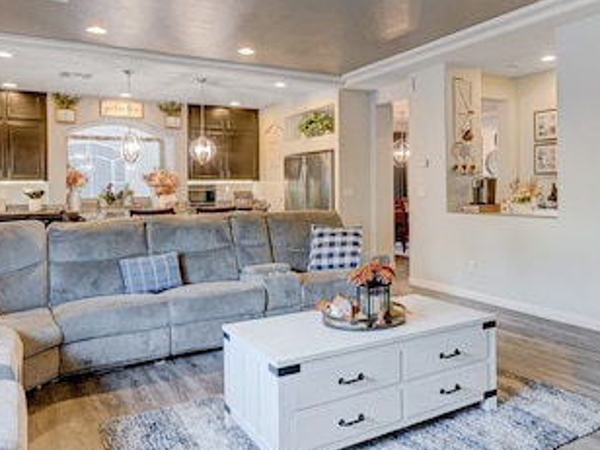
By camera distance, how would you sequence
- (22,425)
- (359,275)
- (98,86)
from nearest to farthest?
(22,425) < (359,275) < (98,86)

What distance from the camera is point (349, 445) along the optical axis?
2.45 meters

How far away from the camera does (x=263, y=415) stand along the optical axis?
96.0 inches

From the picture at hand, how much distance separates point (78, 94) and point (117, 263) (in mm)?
5124

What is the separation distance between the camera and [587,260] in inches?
163

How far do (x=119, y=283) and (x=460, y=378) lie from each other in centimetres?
258

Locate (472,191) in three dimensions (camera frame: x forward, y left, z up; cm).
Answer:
(569, -193, 37)

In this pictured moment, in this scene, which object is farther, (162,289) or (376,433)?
(162,289)

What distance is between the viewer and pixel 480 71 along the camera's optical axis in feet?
19.0

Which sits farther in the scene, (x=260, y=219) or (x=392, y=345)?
(x=260, y=219)

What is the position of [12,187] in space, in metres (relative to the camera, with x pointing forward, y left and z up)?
(8.45, 4.08, 0.57)

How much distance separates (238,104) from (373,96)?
2.70 metres

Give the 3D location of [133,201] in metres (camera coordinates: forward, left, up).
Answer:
(8.27, 2.36, 0.37)

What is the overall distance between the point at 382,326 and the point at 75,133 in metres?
7.37

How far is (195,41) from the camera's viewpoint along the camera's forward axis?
5390 mm

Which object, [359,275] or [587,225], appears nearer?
[359,275]

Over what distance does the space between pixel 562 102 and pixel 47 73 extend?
5920 millimetres

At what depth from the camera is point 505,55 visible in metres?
5.20

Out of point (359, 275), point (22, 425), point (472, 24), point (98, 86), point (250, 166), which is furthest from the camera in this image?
point (250, 166)

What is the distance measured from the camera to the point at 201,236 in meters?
4.52

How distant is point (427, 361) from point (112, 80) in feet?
20.3

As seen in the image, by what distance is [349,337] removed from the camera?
253 centimetres

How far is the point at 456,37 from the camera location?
484cm
